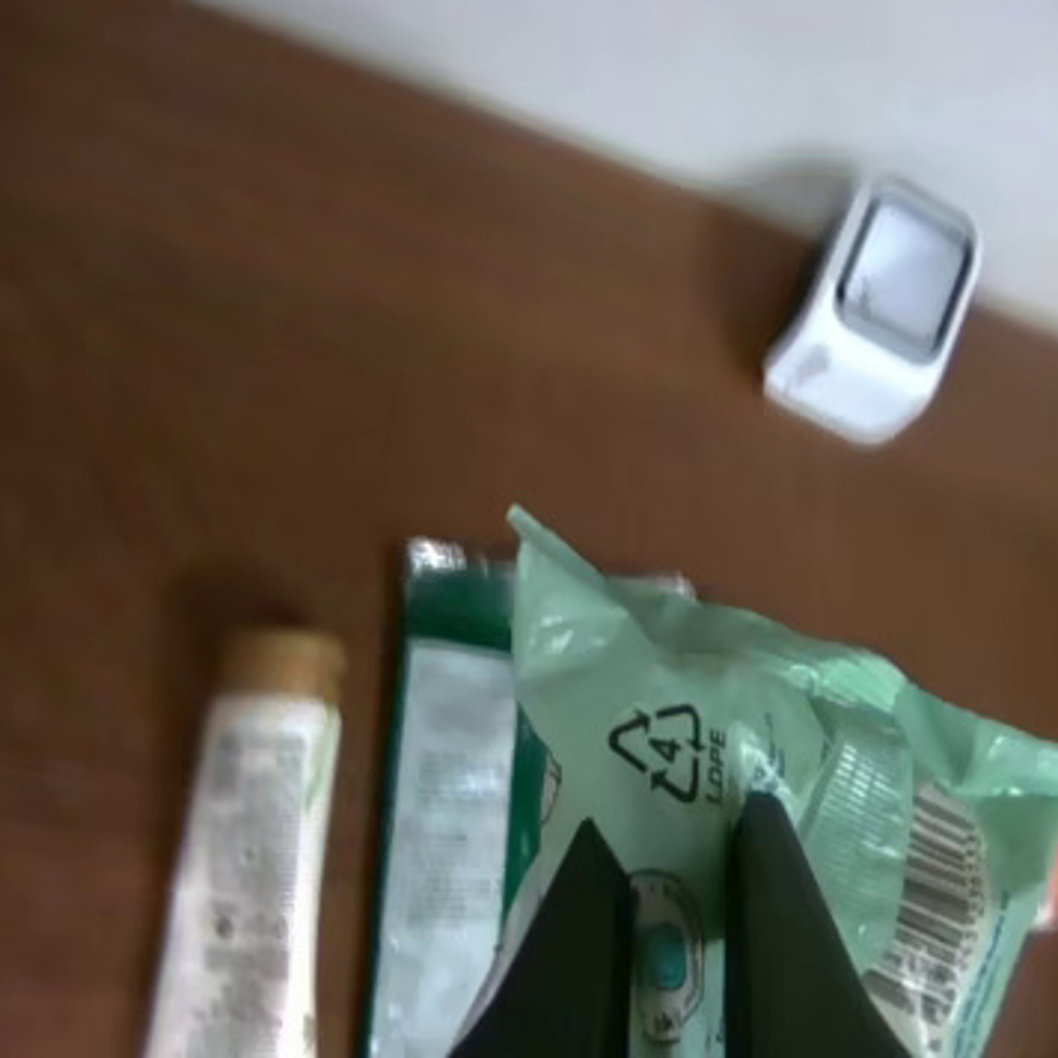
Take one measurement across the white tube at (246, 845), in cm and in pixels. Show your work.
Real size ≈ 5.1 cm
Endpoints: (185, 841), (321, 852)
Size in pixels = √((321 − 185)² + (852 − 841)²) = 136 px
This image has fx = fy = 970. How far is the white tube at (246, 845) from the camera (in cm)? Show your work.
Depth = focal length × real size / size in pixels = 970 × 5.1 / 136 = 36.4 cm
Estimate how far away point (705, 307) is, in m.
0.58
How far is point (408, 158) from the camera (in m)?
0.53
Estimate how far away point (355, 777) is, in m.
0.42
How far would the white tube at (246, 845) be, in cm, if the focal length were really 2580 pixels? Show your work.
Depth = focal length × real size / size in pixels = 2580 × 5.1 / 136 = 96.7 cm
